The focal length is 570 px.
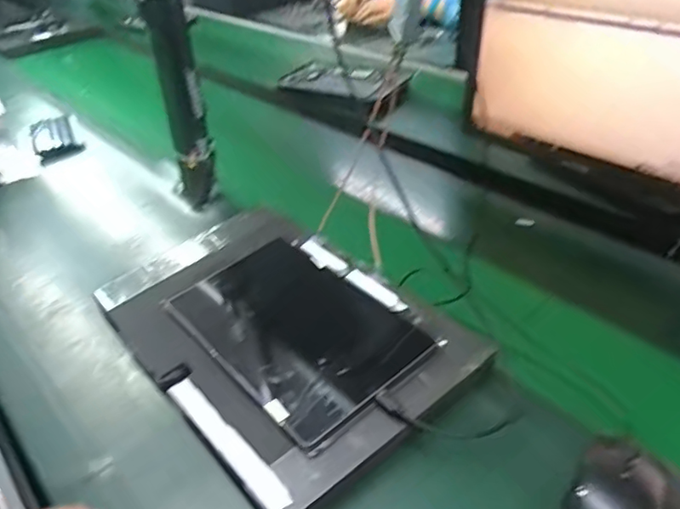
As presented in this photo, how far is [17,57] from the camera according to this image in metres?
1.415

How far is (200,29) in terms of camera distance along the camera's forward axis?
149.4cm

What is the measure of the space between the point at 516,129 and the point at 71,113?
776 mm

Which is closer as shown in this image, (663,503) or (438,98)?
(663,503)

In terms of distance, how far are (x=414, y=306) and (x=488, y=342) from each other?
0.275 ft

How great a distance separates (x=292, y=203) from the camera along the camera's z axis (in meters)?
1.506

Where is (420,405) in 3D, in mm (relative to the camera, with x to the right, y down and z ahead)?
(69, 134, 513)

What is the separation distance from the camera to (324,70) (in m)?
1.232

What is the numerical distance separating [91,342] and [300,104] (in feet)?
2.408

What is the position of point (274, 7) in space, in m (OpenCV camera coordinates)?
(-0.221, -0.828, 1.889)

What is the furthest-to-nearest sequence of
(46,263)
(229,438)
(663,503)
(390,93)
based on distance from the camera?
(390,93) > (46,263) > (229,438) > (663,503)

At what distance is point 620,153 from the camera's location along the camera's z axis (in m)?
0.733

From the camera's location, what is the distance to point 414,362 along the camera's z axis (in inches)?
21.25

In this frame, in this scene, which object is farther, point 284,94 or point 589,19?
point 284,94

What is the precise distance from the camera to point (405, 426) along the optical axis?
50.0 cm

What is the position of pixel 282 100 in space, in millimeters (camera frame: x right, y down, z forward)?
(-123, -323, 1188)

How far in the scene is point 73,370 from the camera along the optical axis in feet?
1.969

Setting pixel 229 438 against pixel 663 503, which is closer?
pixel 663 503

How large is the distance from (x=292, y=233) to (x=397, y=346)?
22.4 centimetres

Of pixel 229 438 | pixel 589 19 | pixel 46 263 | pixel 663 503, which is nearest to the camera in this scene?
pixel 663 503

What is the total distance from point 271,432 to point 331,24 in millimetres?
1342

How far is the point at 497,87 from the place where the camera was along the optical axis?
0.809 m

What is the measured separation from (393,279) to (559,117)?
339 millimetres
